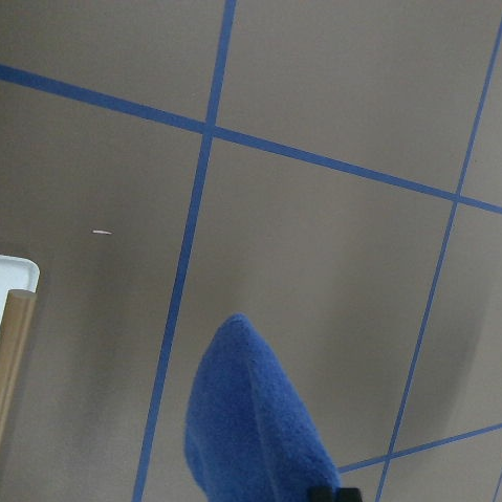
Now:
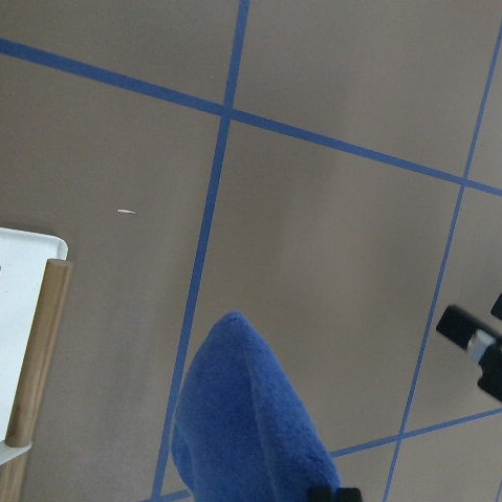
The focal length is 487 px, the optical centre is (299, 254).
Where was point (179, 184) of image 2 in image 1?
[158, 204]
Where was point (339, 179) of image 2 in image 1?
[326, 197]
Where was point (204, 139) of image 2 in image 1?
[185, 158]
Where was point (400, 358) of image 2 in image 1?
[389, 377]
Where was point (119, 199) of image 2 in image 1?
[95, 220]
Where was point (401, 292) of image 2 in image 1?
[391, 310]
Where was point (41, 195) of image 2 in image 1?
[11, 216]
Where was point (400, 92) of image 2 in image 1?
[391, 108]
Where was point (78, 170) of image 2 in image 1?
[50, 190]
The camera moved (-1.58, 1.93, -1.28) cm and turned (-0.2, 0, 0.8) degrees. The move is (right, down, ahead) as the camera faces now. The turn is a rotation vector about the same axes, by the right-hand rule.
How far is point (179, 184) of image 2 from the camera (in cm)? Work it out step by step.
In image 1: (158, 204)
Lens distortion: small
Without the rotation = (158, 204) rotated by (0.2, 0, -0.8) degrees = (157, 204)
Disparity in x = 157 - 179 = -22 px
Pixels from centre = 157 - 299 = -142 px
Depth = (focal length * move right - pixels from centre * move ahead) / disparity = (487 * (-1.58) - (-142) * (-1.28)) / (-22) = (-769.46 - 181.76) / (-22) = -951.22 / (-22) = 43.2 cm
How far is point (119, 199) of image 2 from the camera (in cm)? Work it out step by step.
In image 1: (95, 220)
Lens distortion: small
Without the rotation = (95, 220) rotated by (0.2, 0, -0.8) degrees = (94, 221)
Disparity in x = 94 - 119 = -25 px
Pixels from centre = 94 - 299 = -205 px
Depth = (focal length * move right - pixels from centre * move ahead) / disparity = (487 * (-1.58) - (-205) * (-1.28)) / (-25) = (-769.46 - 262.4) / (-25) = -1031.86 / (-25) = 41.3 cm
